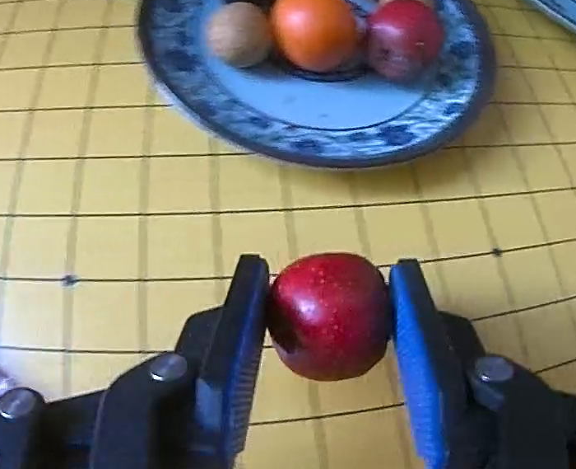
The distance between the lens and pixel x=280, y=189 is 0.17 m.
Seen from the camera, pixel x=397, y=246 lies at a depth of 0.16 m.
Depth comparison of pixel x=452, y=19 and pixel x=127, y=230: the farther is pixel x=452, y=19.
From where the picture was taken, pixel x=155, y=90 is about 0.18 m away.
The actual distance between pixel x=280, y=189 and pixel x=312, y=161 is close to 0.02 m.
The direct distance between pixel x=452, y=19 and pixel x=127, y=230 works out to 0.16 m.
